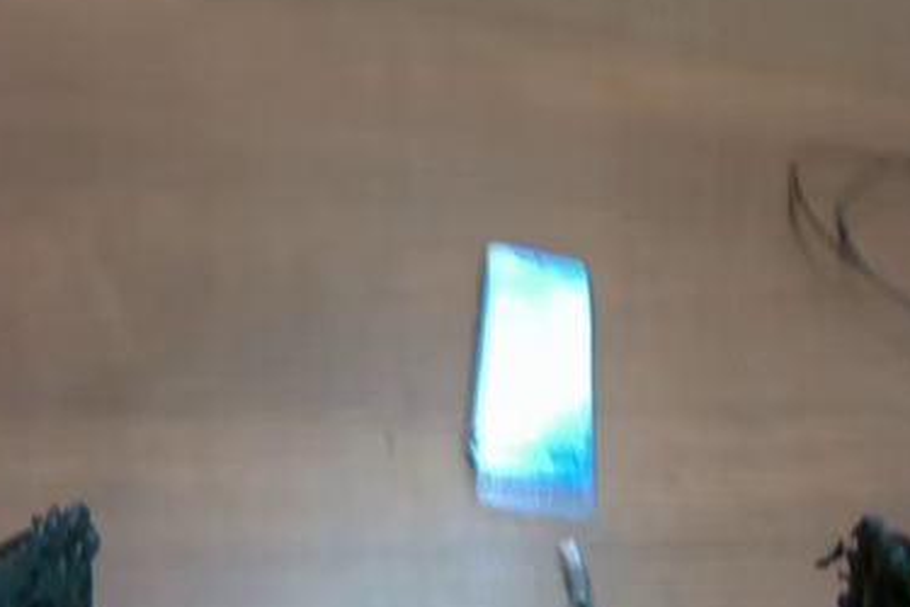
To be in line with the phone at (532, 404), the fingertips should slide 3.4 cm right.
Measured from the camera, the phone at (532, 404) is 48.9 cm away.
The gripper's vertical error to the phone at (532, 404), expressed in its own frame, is 20.9 cm down.
